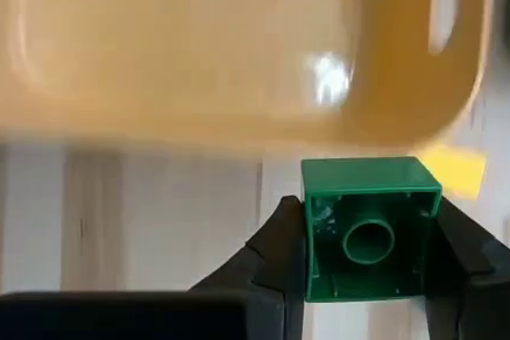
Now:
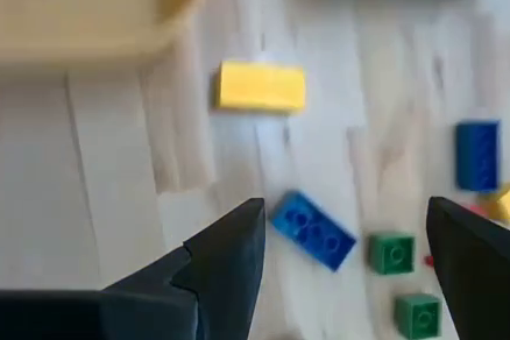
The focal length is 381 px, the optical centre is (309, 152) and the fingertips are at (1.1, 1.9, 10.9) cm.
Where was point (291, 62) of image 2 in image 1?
[470, 142]
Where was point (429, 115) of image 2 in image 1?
out of view
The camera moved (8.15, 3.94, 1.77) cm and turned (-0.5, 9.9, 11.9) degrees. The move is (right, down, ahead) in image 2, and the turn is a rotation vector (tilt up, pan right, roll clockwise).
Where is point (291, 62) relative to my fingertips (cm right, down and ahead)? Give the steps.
Match in image 1: (470, 142)
Lens distortion: small
With the camera's turn undone = (470, 142) rotated by (0.5, -9.9, -11.9) degrees = (392, 115)
Shift in x = 392 - 291 = 101 px
Pixels from centre = 392 - 309 = 83 px
Depth = (focal length * move right - pixels from centre * move ahead) / shift = (381 * 8.15 - 83 * 1.77) / 101 = (3105.15 - 146.91) / 101 = 2958.24 / 101 = 29.3 cm
Right of the camera = (x - centre x) * depth / focal length = (291 - 309) * 29.3 / 381 = -1.4 cm
Down from the camera = (y - centre y) * depth / focal length = (62 - 152) * 29.3 / 381 = -6.9 cm
Offset = (right, down, depth) - fingertips = (-1.4, -6.9, 29.3) - (1.1, 1.9, 10.9) = (-2.5, -8.8, 18.4) cm
Between the fingers? no
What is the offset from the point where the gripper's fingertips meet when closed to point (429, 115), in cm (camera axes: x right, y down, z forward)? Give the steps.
Match in image 1: out of view, so can't triangulate
Depth ~ 34.5 cm
Right of the camera = (x - centre x) * depth / focal length = (429 - 309) * 34.5 / 381 = 10.9 cm
Down from the camera = (y - centre y) * depth / focal length = (115 - 152) * 34.5 / 381 = -3.4 cm
Offset = (right, down, depth) - fingertips = (10.9, -3.4, 34.5) - (1.1, 1.9, 10.9) = (9.8, -5.3, 23.6) cm
Between the fingers? no
